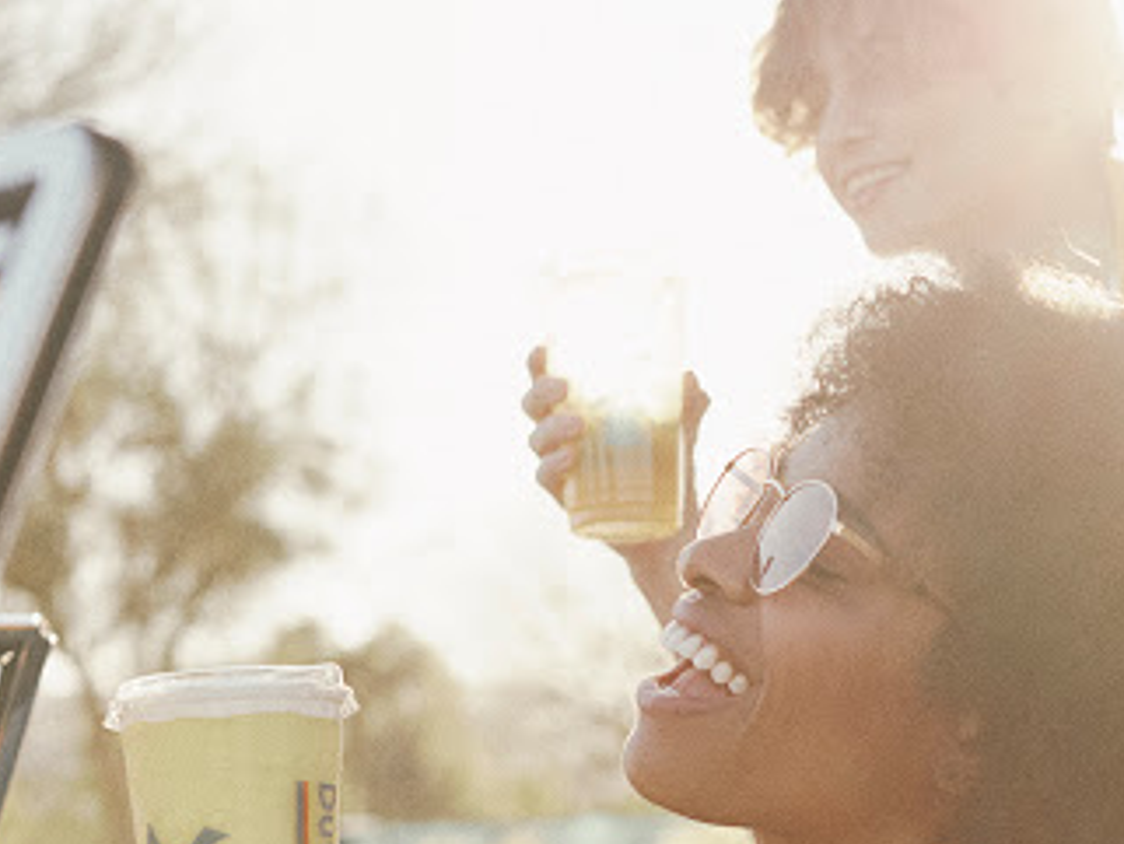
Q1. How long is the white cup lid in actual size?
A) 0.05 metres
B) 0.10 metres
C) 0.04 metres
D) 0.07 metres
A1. B

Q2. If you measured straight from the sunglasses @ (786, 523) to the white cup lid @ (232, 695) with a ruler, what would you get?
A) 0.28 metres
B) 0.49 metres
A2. A

